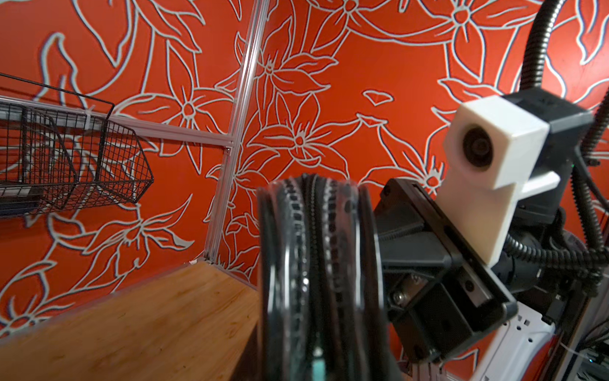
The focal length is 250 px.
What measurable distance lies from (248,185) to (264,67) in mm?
375

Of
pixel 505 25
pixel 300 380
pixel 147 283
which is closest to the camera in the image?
pixel 300 380

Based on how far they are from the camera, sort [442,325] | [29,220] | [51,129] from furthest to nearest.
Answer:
[29,220] → [51,129] → [442,325]

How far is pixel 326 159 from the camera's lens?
0.756 m

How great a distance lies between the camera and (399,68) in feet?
2.132

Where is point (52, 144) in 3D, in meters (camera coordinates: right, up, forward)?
(-0.441, 0.077, 0.470)

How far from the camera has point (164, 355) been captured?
1.719ft

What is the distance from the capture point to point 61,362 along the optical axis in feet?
1.550

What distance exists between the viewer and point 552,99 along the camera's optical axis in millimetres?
105

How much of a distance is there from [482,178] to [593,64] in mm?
706

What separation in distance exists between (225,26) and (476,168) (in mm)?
811

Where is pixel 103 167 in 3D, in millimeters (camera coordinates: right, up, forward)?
(-422, 47, 556)

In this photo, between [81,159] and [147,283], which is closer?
[81,159]

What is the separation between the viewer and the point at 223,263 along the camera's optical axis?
948 millimetres

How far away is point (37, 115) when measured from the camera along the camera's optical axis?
0.440 meters

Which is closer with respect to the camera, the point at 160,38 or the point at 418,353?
the point at 418,353

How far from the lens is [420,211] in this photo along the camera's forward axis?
0.154 m

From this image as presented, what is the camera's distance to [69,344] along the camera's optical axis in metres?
0.504

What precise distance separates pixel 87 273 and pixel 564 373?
110.9 cm

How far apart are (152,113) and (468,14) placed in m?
0.800

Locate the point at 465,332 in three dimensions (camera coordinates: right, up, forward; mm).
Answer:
(86, -70, 127)

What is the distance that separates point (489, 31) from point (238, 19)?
685 mm

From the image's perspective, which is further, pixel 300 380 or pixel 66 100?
pixel 66 100
